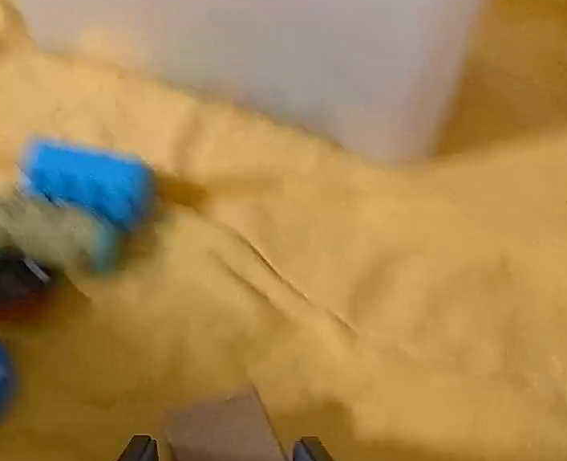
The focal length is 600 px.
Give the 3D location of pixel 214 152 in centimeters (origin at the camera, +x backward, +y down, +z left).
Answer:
(-27.2, -3.6, 3.1)

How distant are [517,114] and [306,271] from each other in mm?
168

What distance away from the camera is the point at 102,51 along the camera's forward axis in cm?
30.5

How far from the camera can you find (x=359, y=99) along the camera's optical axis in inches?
10.06

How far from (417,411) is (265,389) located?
0.169 ft

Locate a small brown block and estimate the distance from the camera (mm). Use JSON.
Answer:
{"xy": [228, 442], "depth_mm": 160}

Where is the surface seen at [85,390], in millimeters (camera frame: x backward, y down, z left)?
(-188, 53, 67)

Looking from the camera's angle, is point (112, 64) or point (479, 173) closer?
point (479, 173)

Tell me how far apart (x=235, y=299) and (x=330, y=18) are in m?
0.116

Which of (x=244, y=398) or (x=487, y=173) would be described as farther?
(x=487, y=173)

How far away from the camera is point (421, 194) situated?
261mm

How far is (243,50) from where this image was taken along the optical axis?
0.263 m

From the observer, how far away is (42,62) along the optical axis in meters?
0.319

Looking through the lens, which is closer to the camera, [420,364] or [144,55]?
[420,364]

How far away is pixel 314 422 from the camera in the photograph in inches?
7.30

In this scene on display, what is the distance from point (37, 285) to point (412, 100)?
0.165 m

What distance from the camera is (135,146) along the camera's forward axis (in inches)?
10.70

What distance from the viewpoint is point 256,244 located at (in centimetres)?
23.1
